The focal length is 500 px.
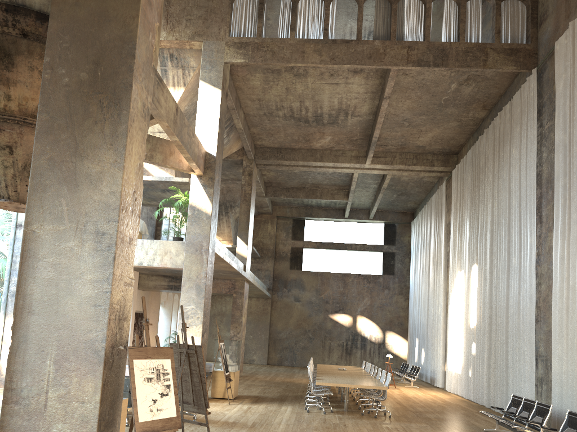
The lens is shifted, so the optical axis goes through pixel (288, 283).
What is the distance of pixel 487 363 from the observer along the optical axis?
1423 cm

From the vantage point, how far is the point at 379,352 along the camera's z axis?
1117 inches

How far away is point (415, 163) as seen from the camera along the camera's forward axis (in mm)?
19811

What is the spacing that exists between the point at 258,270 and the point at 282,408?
17.5 metres

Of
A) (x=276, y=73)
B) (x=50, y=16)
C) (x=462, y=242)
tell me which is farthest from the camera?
(x=462, y=242)

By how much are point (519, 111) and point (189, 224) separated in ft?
30.0

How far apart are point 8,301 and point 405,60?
11.9 metres

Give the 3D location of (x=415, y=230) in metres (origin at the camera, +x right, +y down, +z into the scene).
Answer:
(6.97, -2.86, 27.18)

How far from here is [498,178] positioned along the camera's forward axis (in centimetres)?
1434

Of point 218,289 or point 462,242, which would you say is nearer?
point 462,242

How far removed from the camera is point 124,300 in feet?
19.0

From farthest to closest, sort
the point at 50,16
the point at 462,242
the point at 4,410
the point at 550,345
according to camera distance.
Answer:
1. the point at 462,242
2. the point at 550,345
3. the point at 50,16
4. the point at 4,410

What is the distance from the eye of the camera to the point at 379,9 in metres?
13.2

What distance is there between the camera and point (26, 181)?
8.21 metres

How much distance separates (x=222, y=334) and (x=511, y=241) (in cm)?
1887

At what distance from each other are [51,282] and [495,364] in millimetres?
11988

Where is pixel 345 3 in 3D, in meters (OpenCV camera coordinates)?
(2.03, -9.95, 17.61)

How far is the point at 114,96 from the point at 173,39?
28.5 feet

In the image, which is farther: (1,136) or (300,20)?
(300,20)

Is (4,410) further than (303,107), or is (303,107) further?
(303,107)

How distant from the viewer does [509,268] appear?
1315 cm

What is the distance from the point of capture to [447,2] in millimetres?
13132

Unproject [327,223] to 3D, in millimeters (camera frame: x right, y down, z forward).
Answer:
(4562, -7081, 58522)
